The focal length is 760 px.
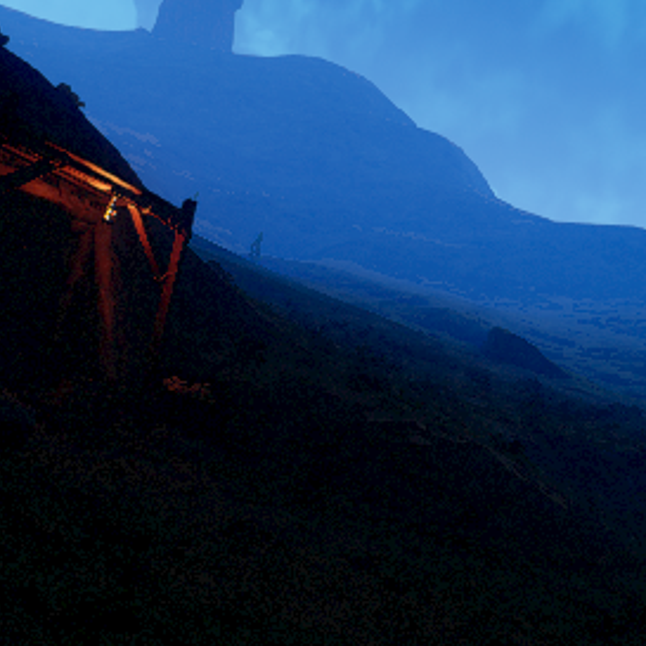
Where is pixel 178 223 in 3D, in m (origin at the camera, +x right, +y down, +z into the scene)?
(-2.98, -2.00, 15.18)

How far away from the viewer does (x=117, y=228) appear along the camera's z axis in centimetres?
1749

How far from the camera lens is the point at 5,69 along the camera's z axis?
17398mm

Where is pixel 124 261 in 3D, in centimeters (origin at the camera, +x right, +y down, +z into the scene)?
(-462, -140, 1711)

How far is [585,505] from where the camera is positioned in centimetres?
2191

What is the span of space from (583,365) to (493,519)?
58.5 meters

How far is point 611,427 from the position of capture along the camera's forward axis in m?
29.9

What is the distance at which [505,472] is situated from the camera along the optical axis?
1644cm

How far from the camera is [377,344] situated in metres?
41.5

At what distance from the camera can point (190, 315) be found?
62.4 feet

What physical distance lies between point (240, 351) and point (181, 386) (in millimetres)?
3892

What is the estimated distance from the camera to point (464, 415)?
76.2ft

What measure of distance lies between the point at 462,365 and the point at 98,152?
30.3 metres

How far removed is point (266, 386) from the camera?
1672 centimetres

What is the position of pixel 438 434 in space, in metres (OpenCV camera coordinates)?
(2.44, 2.43, 16.58)

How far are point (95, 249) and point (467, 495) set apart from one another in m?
9.34
